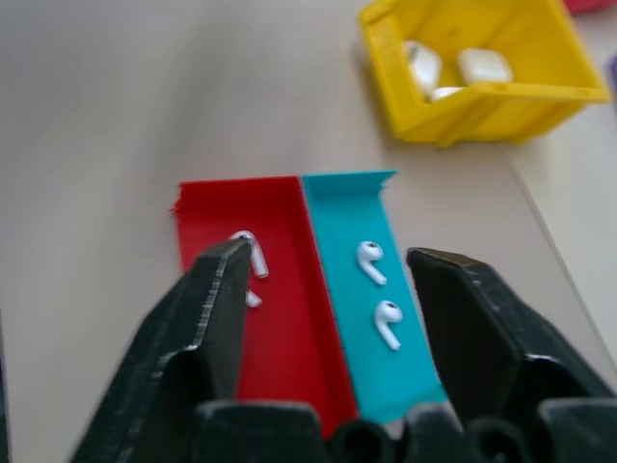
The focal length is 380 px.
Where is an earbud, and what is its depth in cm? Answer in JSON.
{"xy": [369, 251], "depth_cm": 24.2}
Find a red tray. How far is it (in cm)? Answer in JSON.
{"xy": [292, 354], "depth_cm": 20.9}
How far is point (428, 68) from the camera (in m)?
0.315
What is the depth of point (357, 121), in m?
0.296
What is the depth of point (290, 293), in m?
0.223
